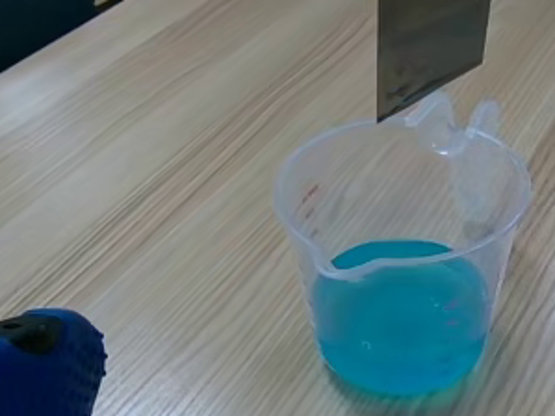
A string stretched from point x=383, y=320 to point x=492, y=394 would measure three inches.
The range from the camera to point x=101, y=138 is twenty inches.
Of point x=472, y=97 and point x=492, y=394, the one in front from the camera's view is point x=492, y=394.
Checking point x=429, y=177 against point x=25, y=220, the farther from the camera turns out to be point x=25, y=220.
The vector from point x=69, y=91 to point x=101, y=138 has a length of three inches.
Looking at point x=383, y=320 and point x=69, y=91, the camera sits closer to point x=383, y=320.
